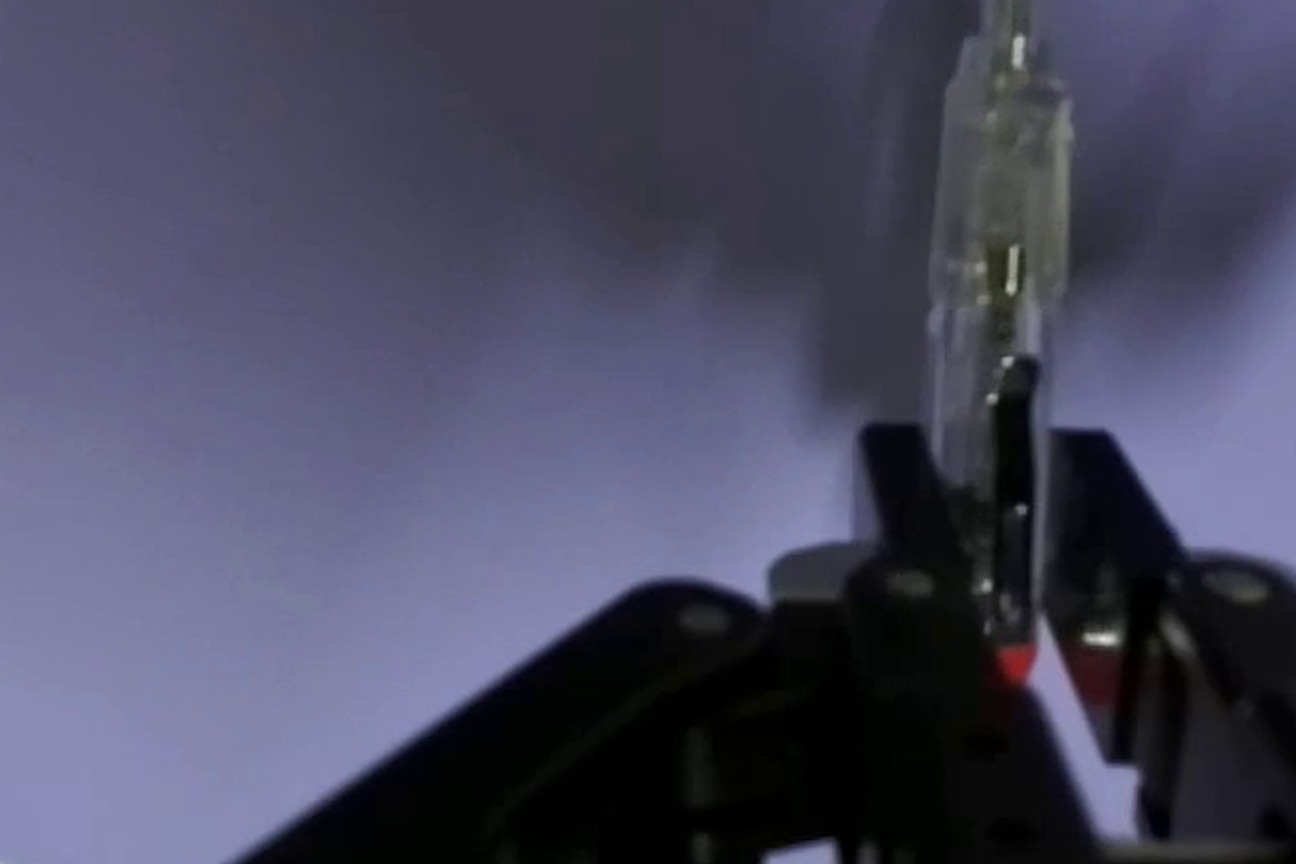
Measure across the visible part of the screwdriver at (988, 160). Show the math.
Actual size ≈ 1.5 cm
Edges: (940, 159), (1068, 163)
Size in pixels = sqrt((1068 - 940)^2 + (163 - 159)^2) = 128 px
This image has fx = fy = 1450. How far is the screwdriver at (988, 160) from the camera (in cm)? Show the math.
Distance from the camera = focal length * actual size / size in pixels = 1450 * 1.5 / 128 = 17.0 cm
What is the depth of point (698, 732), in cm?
11.2
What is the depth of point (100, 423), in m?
0.198
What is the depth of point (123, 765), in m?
0.216
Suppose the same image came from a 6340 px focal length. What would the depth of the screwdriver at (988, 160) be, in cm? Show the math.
Distance from the camera = focal length * actual size / size in pixels = 6340 * 1.5 / 128 = 74.3 cm
